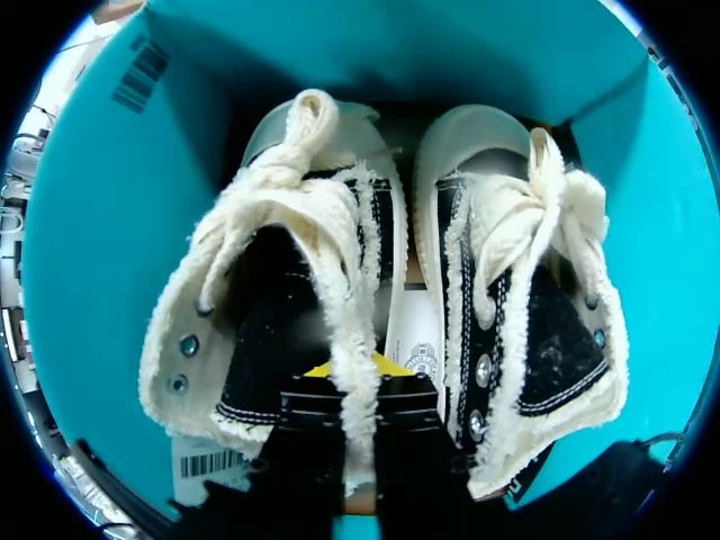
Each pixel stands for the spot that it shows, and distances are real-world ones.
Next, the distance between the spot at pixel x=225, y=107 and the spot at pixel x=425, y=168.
133 mm
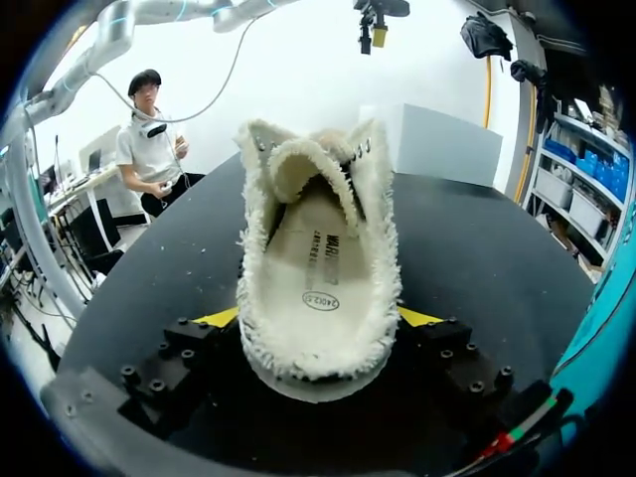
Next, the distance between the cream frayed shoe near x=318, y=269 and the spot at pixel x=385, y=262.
42 mm
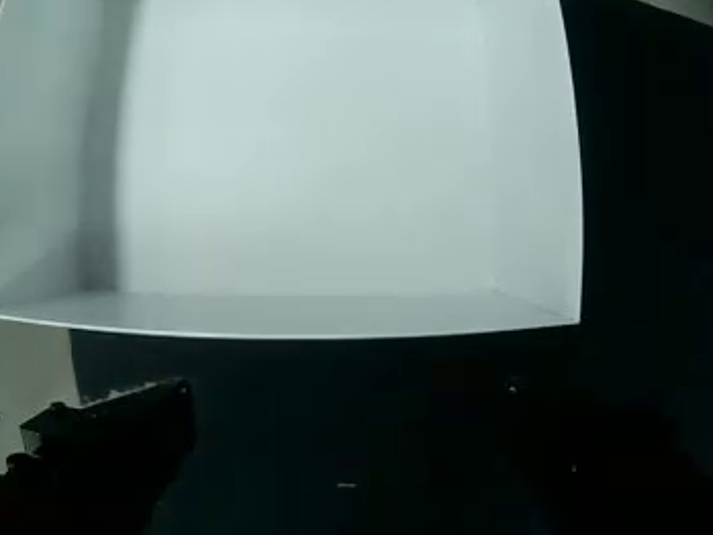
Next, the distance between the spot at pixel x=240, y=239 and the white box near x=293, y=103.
120 mm
